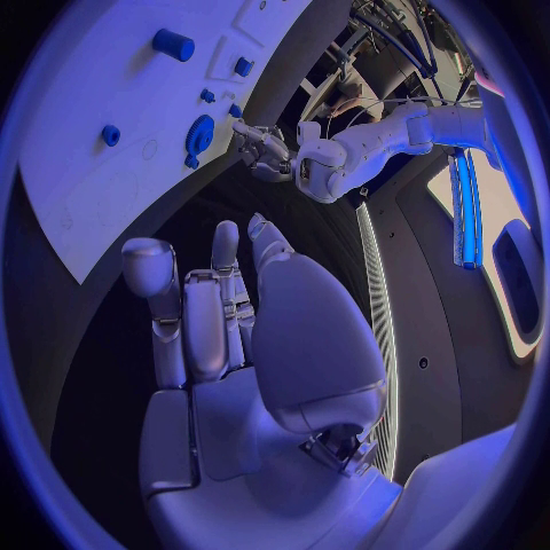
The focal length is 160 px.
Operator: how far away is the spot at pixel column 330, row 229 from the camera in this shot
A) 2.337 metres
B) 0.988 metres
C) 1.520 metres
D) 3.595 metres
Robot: C
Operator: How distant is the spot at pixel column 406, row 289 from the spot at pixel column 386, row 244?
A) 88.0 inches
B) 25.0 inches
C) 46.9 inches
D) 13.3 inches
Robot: B
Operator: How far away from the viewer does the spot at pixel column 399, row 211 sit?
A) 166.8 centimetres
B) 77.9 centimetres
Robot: A
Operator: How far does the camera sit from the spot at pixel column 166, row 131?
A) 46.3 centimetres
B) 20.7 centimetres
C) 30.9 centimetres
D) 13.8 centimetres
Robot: D
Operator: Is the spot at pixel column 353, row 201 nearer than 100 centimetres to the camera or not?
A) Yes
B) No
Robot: B
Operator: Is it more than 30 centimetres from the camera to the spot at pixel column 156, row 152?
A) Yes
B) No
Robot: B
